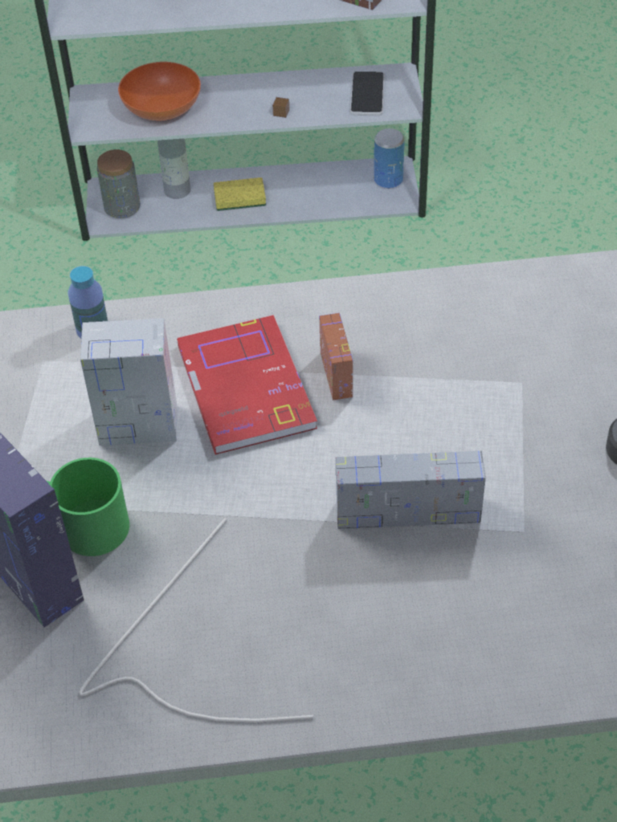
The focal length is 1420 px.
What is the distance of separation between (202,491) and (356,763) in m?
0.744

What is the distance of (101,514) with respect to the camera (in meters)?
1.639

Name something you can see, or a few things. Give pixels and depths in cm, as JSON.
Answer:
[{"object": "mug", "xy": [90, 494], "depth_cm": 173.3}]

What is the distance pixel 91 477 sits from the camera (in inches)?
67.21

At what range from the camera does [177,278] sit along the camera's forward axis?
119.09 inches

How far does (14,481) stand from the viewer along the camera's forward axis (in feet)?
4.915

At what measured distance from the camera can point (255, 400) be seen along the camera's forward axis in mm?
1822

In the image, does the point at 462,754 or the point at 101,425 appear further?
the point at 462,754

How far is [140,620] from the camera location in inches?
64.21

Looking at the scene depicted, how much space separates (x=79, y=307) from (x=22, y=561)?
17.83 inches

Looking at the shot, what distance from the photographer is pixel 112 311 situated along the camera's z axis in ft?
6.418

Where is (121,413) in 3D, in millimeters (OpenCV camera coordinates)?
(-230, 2, 1755)

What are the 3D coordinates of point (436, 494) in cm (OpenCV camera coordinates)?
(15.0, 9.8, 166.2)

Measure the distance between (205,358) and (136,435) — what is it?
0.153 meters

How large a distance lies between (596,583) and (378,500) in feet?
0.884

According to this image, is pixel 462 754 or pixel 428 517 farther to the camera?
pixel 462 754

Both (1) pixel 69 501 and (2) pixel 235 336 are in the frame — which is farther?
(2) pixel 235 336

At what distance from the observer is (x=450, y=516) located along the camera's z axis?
5.563 ft
